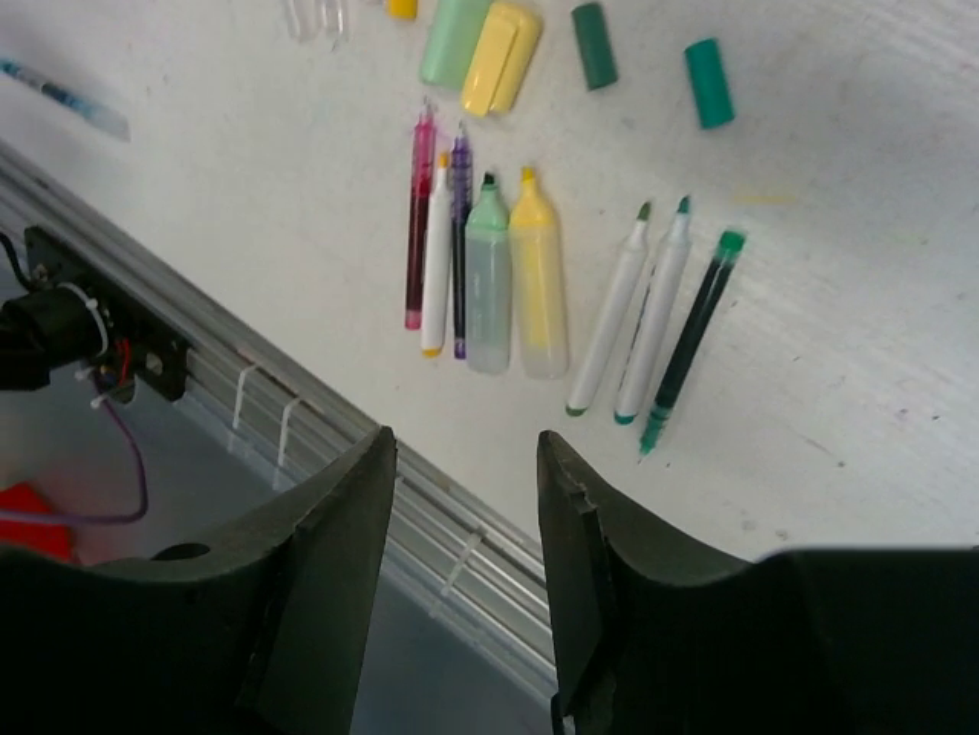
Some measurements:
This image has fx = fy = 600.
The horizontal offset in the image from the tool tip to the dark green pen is 9.6 cm to the right.
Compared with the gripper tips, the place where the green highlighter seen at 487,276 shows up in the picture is higher.
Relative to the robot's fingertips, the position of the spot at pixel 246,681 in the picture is lower.
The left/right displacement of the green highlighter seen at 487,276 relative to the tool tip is 0.4 cm to the right.
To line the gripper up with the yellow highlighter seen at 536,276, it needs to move 2.7 cm to the right.
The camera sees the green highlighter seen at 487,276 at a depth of 29.8 cm.
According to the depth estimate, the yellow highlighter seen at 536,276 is 28.5 cm from the camera.
